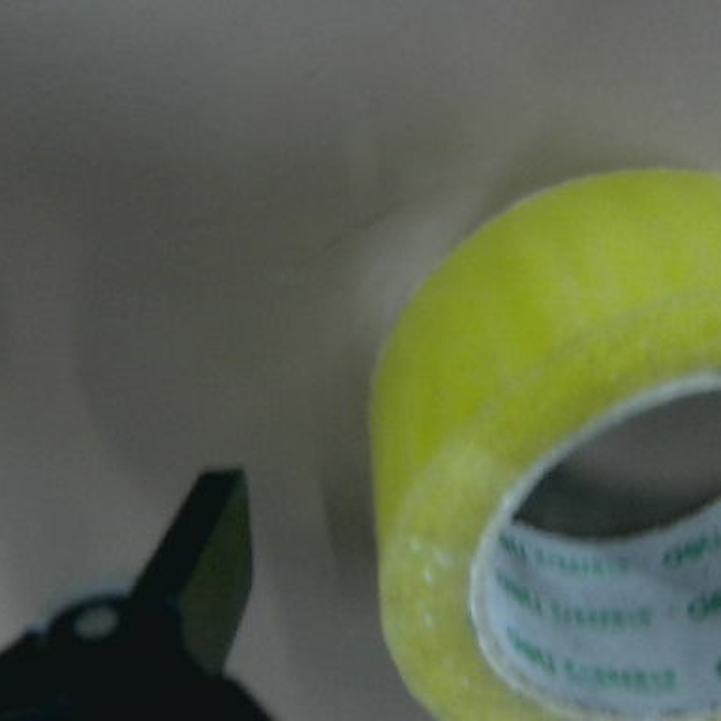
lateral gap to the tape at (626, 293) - 1.6 cm to the right.
